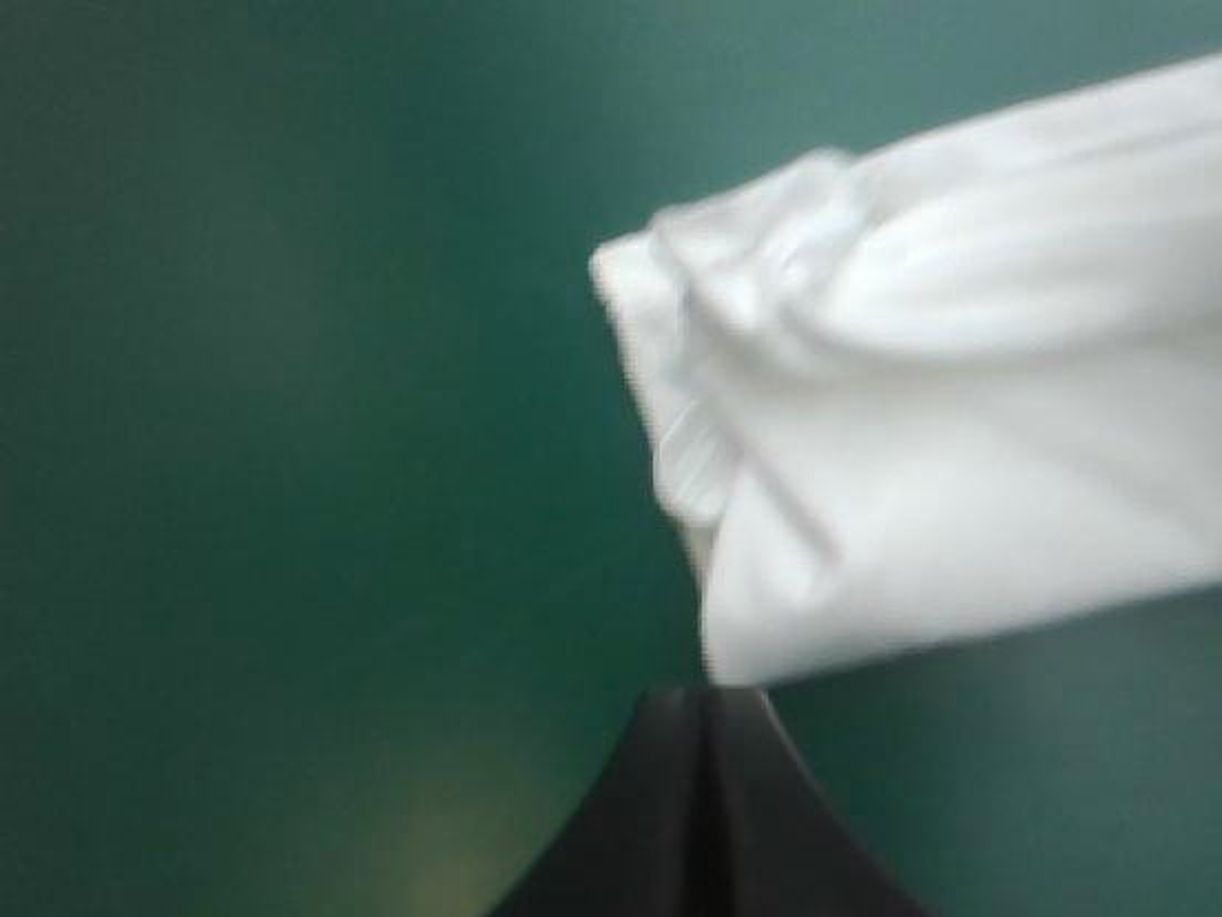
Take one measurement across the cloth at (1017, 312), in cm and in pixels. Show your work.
Real span ≈ 14.2 cm
Edges: (971, 122), (1089, 610)
Span in pixels = √((1089 - 971)² + (610 - 122)²) = 502 px
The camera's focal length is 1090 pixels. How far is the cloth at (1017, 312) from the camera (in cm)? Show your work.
Depth = focal length × real span / span in pixels = 1090 × 14.2 / 502 = 30.8 cm
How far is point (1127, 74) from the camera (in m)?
0.313
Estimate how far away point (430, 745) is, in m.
0.326
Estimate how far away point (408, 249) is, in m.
0.341
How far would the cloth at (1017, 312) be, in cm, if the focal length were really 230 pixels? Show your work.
Depth = focal length × real span / span in pixels = 230 × 14.2 / 502 = 6.5 cm
